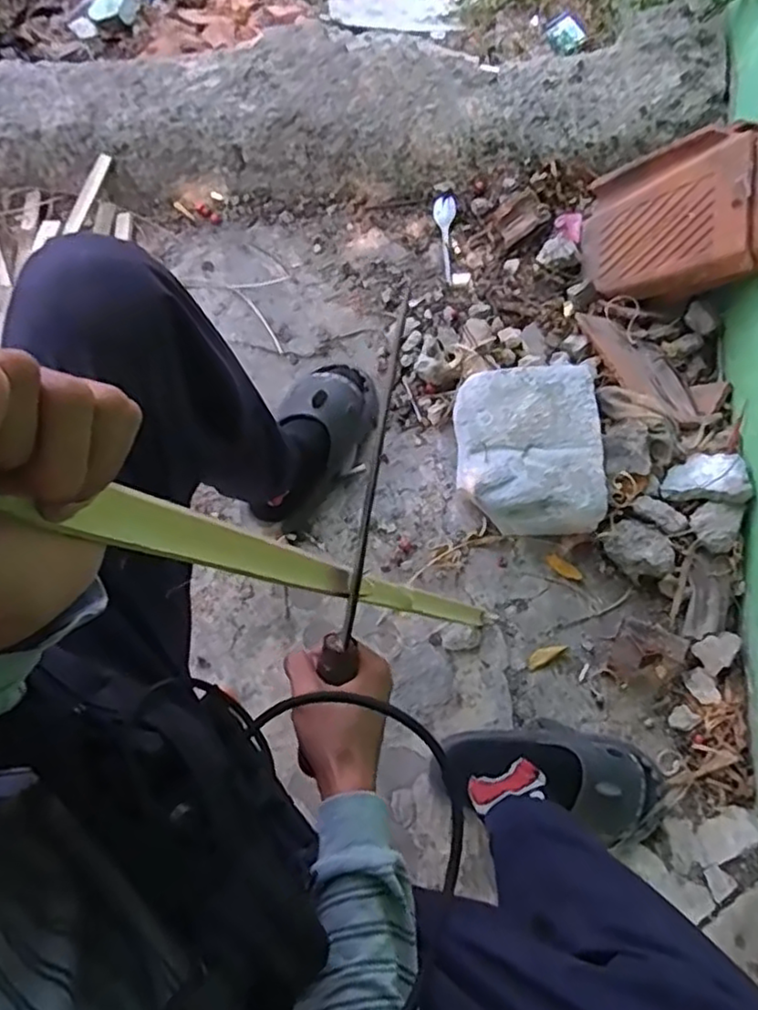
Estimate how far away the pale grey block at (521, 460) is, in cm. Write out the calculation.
Edges: (530, 366), (530, 537)
Real span parallel to the image plane ~ 24.1 cm
Apparent span = 537 - 366 = 171 px
Focal length ~ 660 px
Depth = focal length * real span / apparent span = 660 * 24.1 / 171 = 93.0 cm
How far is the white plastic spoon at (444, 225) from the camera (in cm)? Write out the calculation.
Edges: (448, 192), (448, 284)
Real span parallel to the image plane ~ 15.1 cm
Apparent span = 284 - 192 = 92 px
Depth = focal length * real span / apparent span = 660 * 15.1 / 92 = 108.3 cm
